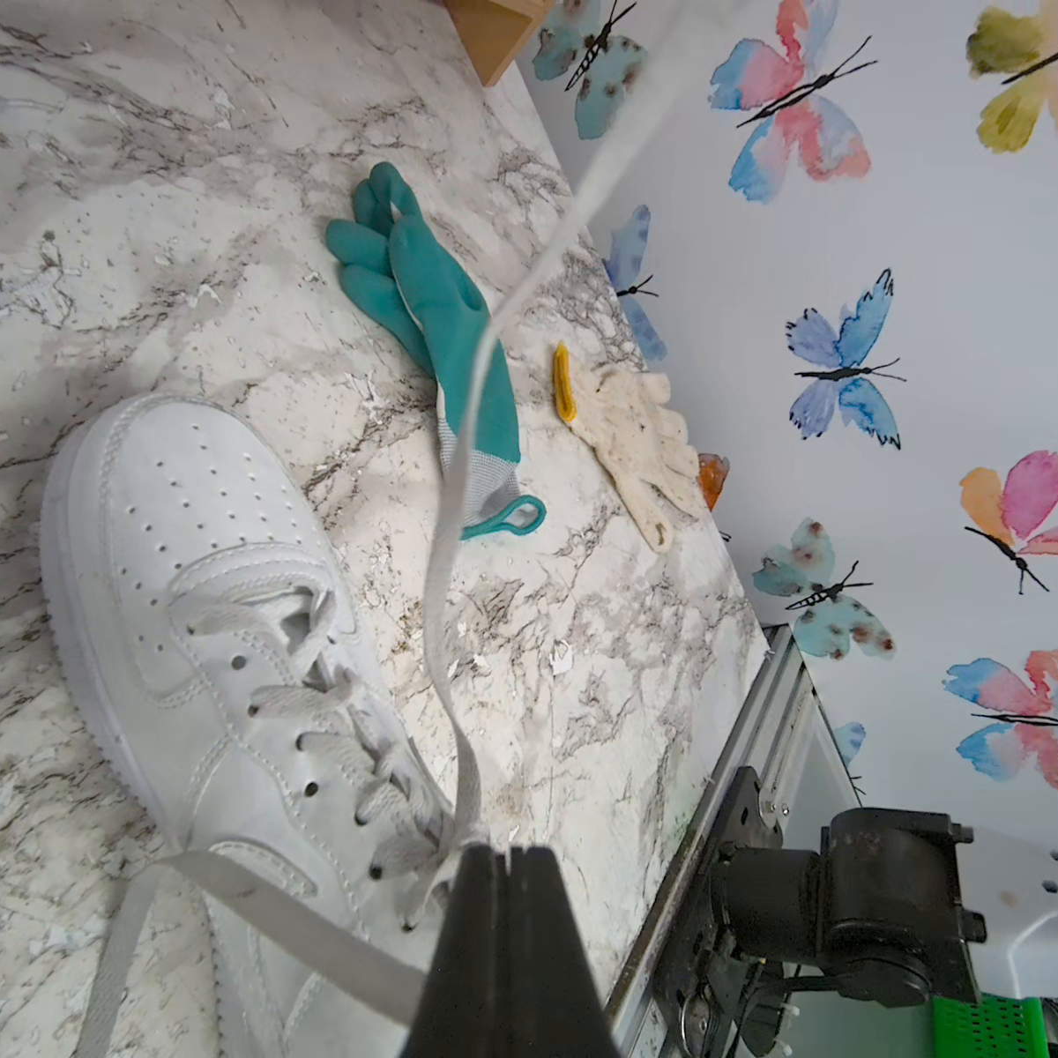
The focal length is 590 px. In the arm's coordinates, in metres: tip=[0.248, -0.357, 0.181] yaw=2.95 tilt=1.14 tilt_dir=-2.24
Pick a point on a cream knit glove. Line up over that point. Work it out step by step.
Cream knit glove: at (640, 440)
Spot straight below the gripper: (273, 870)
Error right in the picture ~ 0.303 m
Error up in the picture ~ 0.298 m
Picture right, in the arm's axes = (cos(yaw), sin(yaw)) = (cos(2.95), sin(2.95)) = (-0.982, 0.190)
Picture up, in the arm's axes = (-sin(yaw), cos(yaw)) = (-0.190, -0.982)
Move = error right * picture right + error up * picture up = 0.303 * (-0.982, 0.190) + 0.298 * (-0.190, -0.982) = (-0.354, -0.235) m
Goal = tip + move = (0.248, -0.357) + (-0.354, -0.235) = (-0.106, -0.592) m
Distance to move = sqrt((-0.354)**2 + (-0.235)**2) = 0.425 m
Lined up to begin with (within 0.02 m)? 0.425 >= 0.02, so no
